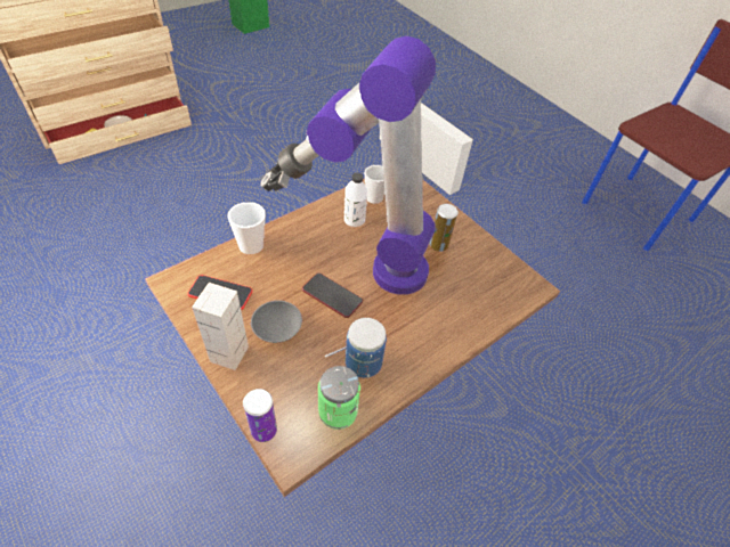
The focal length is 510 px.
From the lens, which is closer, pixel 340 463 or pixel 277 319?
pixel 277 319

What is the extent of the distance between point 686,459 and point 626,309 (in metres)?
0.65

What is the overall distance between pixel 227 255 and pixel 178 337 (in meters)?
0.79

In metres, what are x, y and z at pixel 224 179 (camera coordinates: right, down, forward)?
(-0.713, -0.476, 2.588)

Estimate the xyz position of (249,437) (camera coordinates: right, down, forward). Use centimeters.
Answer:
(-23.4, 33.1, 103.5)

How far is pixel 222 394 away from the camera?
1.09m

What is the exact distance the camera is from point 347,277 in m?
1.32

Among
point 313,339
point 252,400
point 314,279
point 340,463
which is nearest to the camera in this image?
point 252,400

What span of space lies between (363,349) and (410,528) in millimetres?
857

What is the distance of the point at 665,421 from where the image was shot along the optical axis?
188.4 cm

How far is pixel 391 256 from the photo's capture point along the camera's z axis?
1.21 meters

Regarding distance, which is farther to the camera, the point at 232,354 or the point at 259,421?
the point at 232,354

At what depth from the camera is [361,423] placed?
1068 mm

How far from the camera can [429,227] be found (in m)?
1.22

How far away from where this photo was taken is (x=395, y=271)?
4.176 ft

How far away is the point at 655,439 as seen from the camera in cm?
183.6

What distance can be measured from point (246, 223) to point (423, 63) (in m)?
0.65
